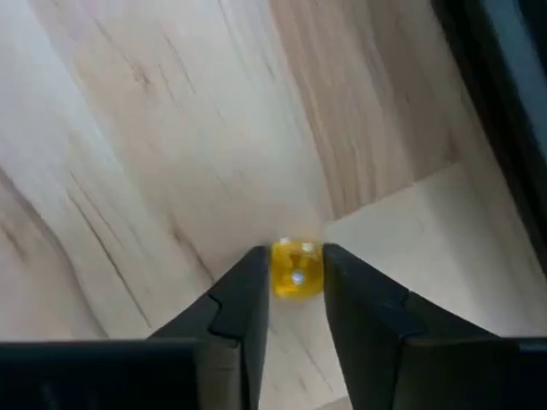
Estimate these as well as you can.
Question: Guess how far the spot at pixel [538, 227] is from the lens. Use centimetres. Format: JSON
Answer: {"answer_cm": 10.0}

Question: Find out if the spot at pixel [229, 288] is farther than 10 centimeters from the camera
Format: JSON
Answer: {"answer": false}

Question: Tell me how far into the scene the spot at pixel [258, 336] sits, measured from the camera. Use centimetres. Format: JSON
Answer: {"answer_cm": 7.9}

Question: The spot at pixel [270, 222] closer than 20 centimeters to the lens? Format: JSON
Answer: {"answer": true}

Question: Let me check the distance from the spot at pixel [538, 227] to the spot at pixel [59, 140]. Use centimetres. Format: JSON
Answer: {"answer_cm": 13.3}

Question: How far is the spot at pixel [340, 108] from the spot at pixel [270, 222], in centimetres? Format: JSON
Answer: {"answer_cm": 3.7}

